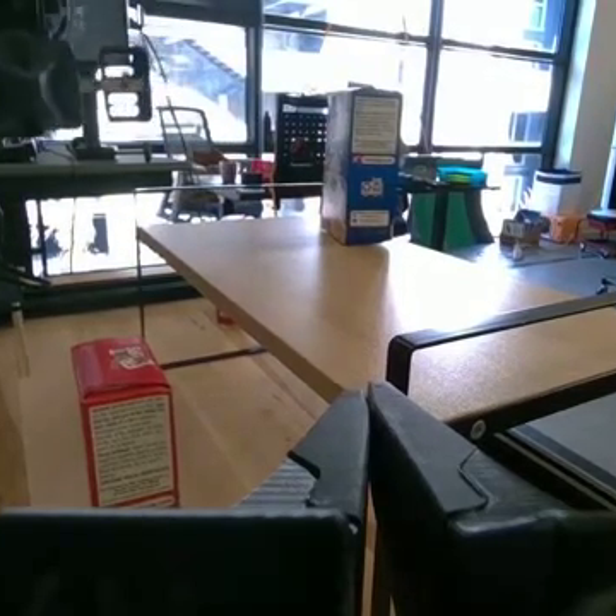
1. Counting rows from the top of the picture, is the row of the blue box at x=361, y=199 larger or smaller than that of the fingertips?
The row number is smaller for the blue box at x=361, y=199.
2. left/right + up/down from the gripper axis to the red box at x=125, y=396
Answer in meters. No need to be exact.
It's 0.10 meters left and 0.08 meters down.
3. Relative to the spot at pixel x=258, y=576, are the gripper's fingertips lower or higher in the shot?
In the shot, the gripper's fingertips appear higher than the spot at pixel x=258, y=576.
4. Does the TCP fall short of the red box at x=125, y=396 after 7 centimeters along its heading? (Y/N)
Y.
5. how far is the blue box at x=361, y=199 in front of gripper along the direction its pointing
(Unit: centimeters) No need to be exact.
The blue box at x=361, y=199 is 36 centimeters ahead.
